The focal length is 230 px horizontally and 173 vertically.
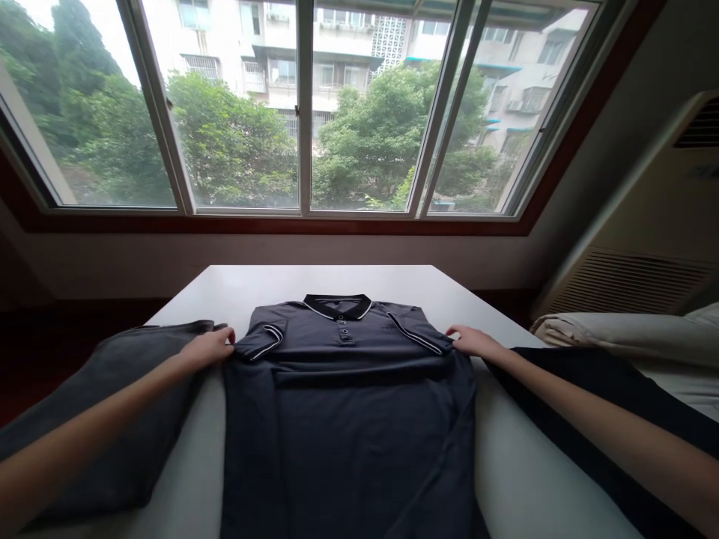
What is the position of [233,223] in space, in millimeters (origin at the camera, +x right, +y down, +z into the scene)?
(-804, -391, 1382)

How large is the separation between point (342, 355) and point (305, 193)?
1.236 meters

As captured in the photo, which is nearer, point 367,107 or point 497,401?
point 497,401

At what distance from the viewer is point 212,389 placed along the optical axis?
36.1 cm

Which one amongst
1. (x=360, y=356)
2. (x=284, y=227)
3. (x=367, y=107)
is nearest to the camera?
(x=360, y=356)

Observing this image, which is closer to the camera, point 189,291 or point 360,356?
point 360,356

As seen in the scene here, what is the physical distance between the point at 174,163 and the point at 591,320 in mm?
2191

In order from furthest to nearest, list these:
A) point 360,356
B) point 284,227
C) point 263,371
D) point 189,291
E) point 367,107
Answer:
point 367,107, point 284,227, point 189,291, point 360,356, point 263,371

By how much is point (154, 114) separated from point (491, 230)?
2.248 meters

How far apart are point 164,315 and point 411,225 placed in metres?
1.574

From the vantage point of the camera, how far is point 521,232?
6.611 ft

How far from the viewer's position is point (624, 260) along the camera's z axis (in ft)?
5.418

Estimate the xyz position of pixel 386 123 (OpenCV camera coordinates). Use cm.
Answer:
(82.3, -623.2, 765.1)

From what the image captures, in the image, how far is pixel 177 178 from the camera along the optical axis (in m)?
1.138

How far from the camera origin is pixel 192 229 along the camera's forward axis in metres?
1.354

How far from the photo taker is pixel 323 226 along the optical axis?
1535mm

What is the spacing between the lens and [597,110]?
1.471m

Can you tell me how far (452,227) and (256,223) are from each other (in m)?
1.410

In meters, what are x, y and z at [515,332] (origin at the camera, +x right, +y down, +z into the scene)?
(0.348, 0.188, 0.593)

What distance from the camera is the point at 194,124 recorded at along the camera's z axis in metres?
4.144

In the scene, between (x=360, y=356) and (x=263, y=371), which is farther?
(x=360, y=356)

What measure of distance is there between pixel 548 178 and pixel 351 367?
6.802ft

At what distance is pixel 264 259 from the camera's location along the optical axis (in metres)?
1.494
